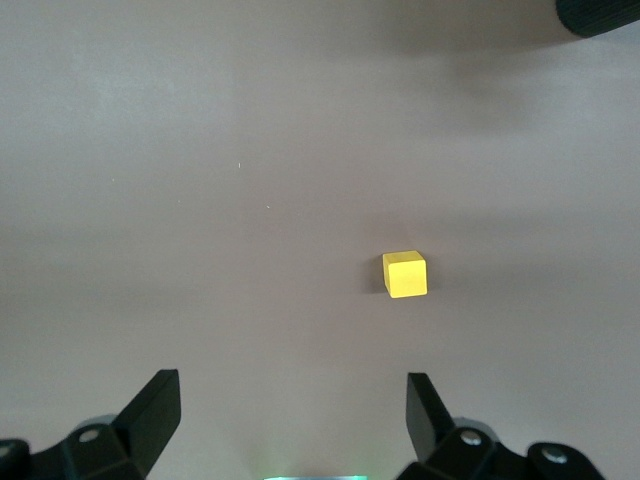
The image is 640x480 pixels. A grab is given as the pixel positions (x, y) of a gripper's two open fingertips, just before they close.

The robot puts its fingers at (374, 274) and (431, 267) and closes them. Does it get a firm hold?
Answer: Yes

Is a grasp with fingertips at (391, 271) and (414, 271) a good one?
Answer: No

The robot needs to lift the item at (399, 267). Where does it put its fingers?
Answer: [[377, 274], [428, 268]]

